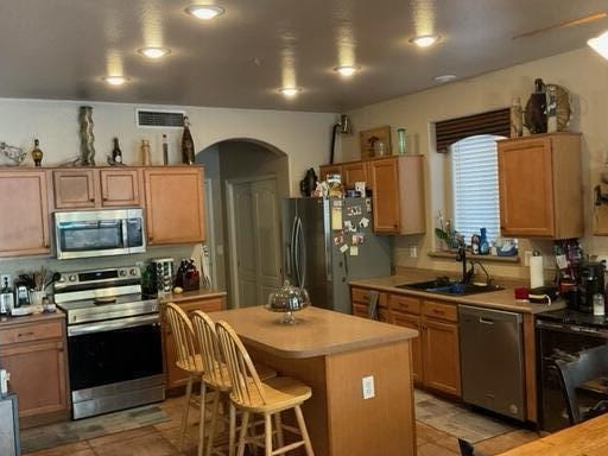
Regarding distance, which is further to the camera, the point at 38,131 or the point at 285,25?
the point at 38,131

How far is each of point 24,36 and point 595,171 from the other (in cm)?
377

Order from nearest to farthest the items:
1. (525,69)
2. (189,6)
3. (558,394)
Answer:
(189,6), (558,394), (525,69)

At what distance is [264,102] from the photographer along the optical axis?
19.6ft

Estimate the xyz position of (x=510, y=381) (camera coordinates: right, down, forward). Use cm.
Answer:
(143, 107, 417)

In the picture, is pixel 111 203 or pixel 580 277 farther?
pixel 111 203

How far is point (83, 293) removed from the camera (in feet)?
17.9

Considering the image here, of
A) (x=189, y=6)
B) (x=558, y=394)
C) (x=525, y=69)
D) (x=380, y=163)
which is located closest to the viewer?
(x=189, y=6)

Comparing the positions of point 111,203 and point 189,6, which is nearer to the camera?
point 189,6

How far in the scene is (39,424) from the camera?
193 inches

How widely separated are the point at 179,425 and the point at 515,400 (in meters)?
2.48

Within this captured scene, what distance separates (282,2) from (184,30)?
0.68m

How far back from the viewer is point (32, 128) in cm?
536

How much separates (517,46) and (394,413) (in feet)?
8.44

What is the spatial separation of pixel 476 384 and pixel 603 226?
1.45m

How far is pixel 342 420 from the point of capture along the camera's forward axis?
327cm

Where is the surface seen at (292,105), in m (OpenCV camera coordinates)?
(-0.11, -1.24, 6.17)

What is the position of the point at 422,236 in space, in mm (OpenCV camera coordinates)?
(1155, 87, 5897)

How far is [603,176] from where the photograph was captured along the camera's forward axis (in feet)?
13.4

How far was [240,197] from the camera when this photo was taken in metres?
7.82

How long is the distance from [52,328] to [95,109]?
1994 mm

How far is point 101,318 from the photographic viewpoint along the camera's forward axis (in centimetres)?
502

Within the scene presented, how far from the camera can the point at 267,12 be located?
3206mm
